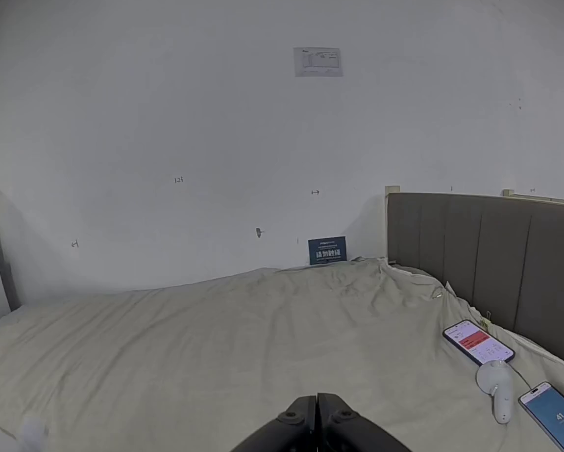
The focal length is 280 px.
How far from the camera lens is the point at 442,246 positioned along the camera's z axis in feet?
2.391

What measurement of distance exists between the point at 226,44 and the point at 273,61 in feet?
0.802

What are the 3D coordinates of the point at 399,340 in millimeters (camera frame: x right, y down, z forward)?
(247, 238, 518)

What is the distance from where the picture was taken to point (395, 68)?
1.212m

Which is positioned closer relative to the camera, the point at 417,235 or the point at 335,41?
the point at 417,235

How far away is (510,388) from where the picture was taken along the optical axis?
273 mm

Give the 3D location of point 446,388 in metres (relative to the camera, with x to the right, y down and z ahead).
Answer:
(0.272, 0.265, 0.351)

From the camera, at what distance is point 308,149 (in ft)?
4.074

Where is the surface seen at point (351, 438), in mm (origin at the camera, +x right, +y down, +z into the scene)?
(18, 59, 61)

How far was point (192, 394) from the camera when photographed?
43.9 cm

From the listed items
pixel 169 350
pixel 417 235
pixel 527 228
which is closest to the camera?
pixel 527 228

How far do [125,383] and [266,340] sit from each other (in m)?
0.340

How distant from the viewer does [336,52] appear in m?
1.195

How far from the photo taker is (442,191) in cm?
128.8

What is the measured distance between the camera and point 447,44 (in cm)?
119.5

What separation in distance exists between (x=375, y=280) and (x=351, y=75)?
0.971 metres

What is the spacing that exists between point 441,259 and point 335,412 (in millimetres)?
798

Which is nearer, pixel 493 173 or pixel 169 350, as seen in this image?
pixel 169 350

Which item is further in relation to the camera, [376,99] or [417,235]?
[376,99]

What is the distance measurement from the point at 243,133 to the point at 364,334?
0.994 meters

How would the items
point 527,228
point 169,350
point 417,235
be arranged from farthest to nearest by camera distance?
point 417,235 > point 169,350 > point 527,228

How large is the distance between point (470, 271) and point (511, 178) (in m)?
1.229

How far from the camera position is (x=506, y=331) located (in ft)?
1.347
